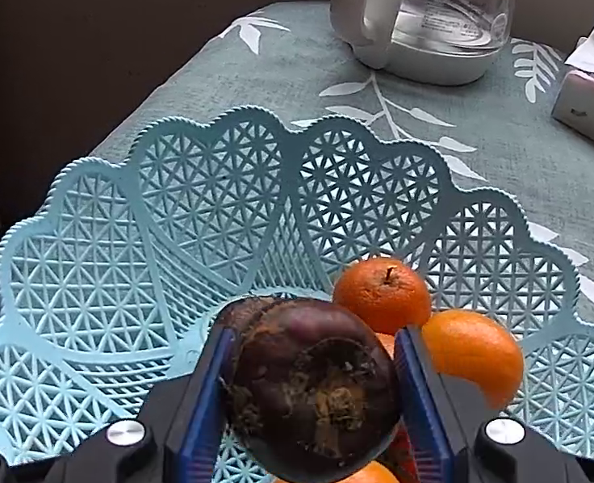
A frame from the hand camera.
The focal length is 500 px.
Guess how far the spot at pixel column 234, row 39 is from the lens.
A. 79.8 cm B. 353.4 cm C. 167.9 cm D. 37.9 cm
D. 37.9 cm
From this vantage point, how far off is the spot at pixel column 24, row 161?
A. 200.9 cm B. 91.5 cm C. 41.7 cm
B. 91.5 cm
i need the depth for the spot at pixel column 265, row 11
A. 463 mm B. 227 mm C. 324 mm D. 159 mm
A. 463 mm
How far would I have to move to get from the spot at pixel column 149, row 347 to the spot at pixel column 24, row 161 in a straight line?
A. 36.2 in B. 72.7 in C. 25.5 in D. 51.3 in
A. 36.2 in
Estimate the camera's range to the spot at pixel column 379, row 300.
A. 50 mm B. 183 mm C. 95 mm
B. 183 mm
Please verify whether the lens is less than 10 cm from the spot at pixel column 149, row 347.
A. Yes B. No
B. No
